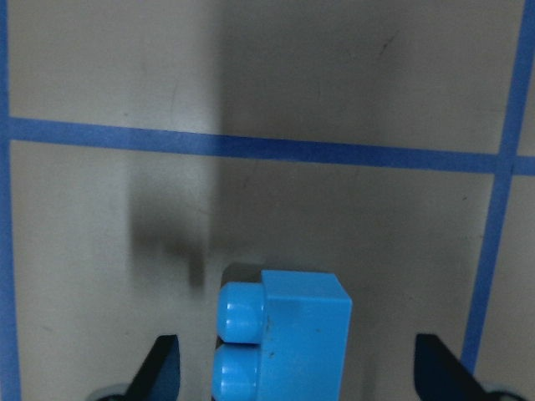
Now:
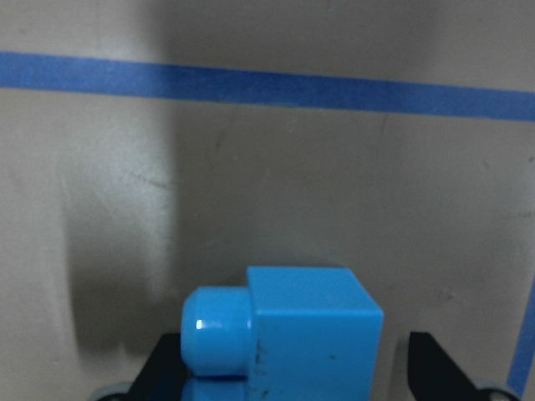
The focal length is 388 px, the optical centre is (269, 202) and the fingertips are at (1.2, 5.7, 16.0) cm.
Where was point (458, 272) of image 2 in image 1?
[415, 279]
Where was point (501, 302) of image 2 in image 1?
[448, 302]
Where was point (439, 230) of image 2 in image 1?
[399, 248]
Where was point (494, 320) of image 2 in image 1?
[444, 316]
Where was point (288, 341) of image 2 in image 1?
[288, 317]
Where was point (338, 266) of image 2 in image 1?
[326, 272]
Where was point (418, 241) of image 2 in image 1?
[384, 255]
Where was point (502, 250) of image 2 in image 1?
[447, 263]
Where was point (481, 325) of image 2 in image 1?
[434, 319]
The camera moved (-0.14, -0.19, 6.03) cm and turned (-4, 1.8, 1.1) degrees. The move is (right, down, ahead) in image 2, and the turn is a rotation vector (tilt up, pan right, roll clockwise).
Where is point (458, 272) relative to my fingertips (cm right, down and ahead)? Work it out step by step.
In image 1: (415, 279)
Lens distortion: small
Corrected for the turn = (415, 279) rotated by (4, -1.8, -1.1) degrees = (401, 248)
Shift in x = 401 − 458 = -57 px
Pixels from centre = 401 − 269 = 132 px
Depth = (focal length × move right − pixels from centre × move ahead) ÷ shift = (388 × (-0.14) − 132 × 6.03) ÷ (-57) = (-54.32 − 795.96) ÷ (-57) = -850.28 ÷ (-57) = 14.9 cm
Right of the camera = (x − centre x) × depth ÷ focal length = (458 − 269) × 14.9 ÷ 388 = 7.3 cm
Down from the camera = (y − centre y) × depth ÷ focal length = (272 − 202) × 14.9 ÷ 388 = 2.7 cm
Offset = (right, down, depth) − fingertips = (7.3, 2.7, 14.9) − (1.2, 5.7, 16.0) = (6.1, -3.0, -1.1) cm
Between the fingers? no
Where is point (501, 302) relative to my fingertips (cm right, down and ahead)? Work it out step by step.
In image 1: (448, 302)
Lens distortion: small
Corrected for the turn = (448, 302) rotated by (4, -1.8, -1.1) degrees = (432, 269)
Shift in x = 432 − 501 = -69 px
Pixels from centre = 432 − 269 = 163 px
Depth = (focal length × move right − pixels from centre × move ahead) ÷ shift = (388 × (-0.14) − 163 × 6.03) ÷ (-69) = (-54.32 − 982.89) ÷ (-69) = -1037.21 ÷ (-69) = 15.0 cm
Right of the camera = (x − centre x) × depth ÷ focal length = (501 − 269) × 15.0 ÷ 388 = 9.0 cm
Down from the camera = (y − centre y) × depth ÷ focal length = (302 − 202) × 15.0 ÷ 388 = 3.9 cm
Offset = (right, down, depth) − fingertips = (9.0, 3.9, 15.0) − (1.2, 5.7, 16.0) = (7.8, -1.8, -1.0) cm
Between the fingers? no
